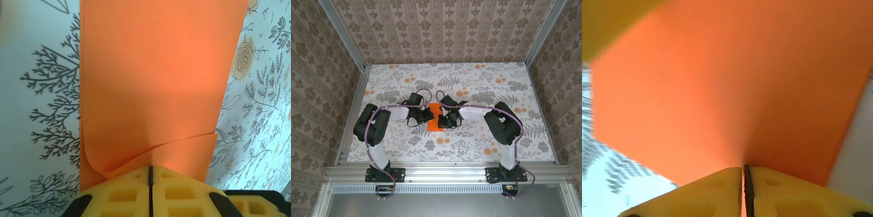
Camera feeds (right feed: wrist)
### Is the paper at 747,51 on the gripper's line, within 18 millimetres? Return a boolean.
false

